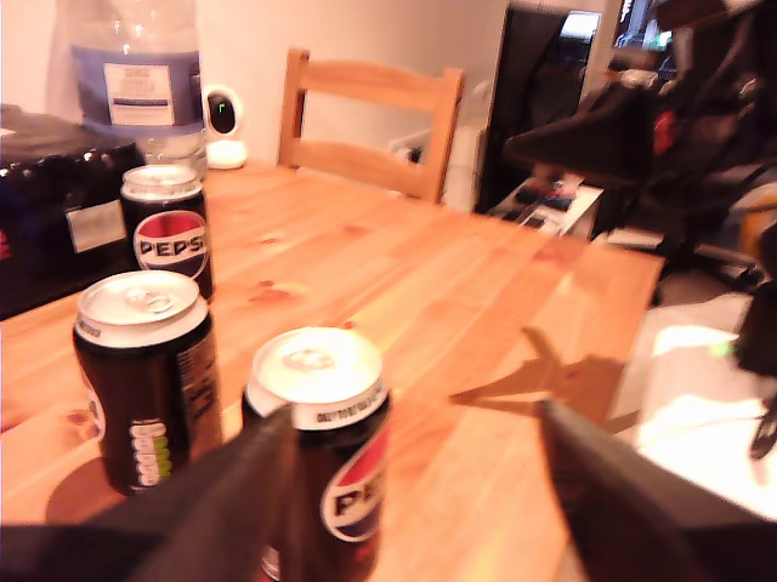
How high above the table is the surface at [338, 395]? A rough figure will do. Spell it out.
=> twelve centimetres
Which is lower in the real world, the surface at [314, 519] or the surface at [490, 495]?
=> the surface at [490, 495]
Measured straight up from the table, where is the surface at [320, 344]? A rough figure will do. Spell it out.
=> eleven centimetres
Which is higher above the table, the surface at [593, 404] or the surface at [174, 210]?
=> the surface at [174, 210]
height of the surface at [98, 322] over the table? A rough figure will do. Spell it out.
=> twelve centimetres
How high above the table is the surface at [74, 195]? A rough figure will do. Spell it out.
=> eight centimetres
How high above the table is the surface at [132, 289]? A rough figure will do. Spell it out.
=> eleven centimetres
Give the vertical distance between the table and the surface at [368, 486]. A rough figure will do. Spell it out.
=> seven centimetres
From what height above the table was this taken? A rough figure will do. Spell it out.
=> twenty-six centimetres
